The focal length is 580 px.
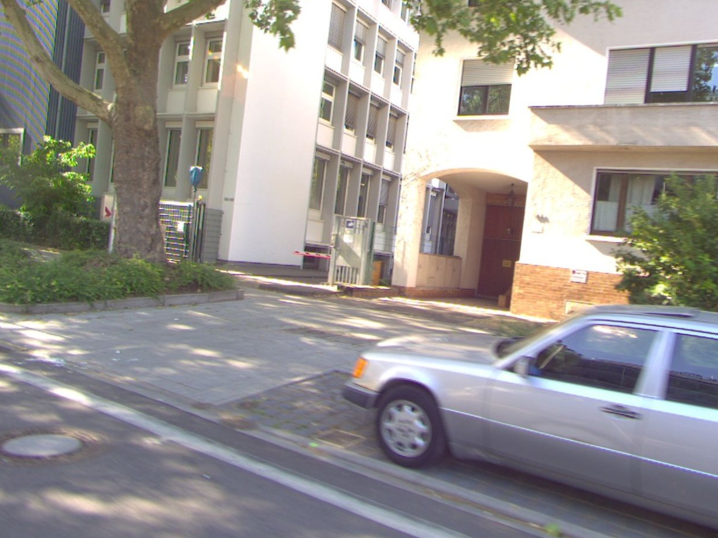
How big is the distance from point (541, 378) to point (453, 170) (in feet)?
46.7

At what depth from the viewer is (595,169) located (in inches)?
576

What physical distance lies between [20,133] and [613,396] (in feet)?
97.9

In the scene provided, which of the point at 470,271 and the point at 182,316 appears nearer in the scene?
the point at 182,316

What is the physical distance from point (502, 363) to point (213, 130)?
20674 millimetres

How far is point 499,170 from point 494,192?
5807mm

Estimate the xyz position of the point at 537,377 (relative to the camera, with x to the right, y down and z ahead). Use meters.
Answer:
(1.30, 0.76, 4.08)

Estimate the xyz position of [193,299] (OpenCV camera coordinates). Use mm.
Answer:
(-3124, 570, 11602)

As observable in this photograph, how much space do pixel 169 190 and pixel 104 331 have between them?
688 inches

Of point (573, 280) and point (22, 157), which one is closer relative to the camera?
point (573, 280)

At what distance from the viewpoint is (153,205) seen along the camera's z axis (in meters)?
12.0

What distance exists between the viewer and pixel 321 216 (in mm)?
28170

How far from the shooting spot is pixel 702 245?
9782 mm

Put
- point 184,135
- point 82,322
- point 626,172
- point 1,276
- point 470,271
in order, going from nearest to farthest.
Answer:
point 82,322, point 1,276, point 626,172, point 470,271, point 184,135

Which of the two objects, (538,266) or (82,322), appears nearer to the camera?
(82,322)

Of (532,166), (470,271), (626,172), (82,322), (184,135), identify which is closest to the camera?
(82,322)

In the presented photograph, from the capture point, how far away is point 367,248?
58.3 feet

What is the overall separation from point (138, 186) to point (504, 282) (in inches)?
577

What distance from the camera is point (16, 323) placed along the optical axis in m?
8.81

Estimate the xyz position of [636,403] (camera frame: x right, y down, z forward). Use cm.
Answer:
(247, 115, 488)

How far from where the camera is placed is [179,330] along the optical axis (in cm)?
916

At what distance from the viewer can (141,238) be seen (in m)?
11.8

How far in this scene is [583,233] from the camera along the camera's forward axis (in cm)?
1472
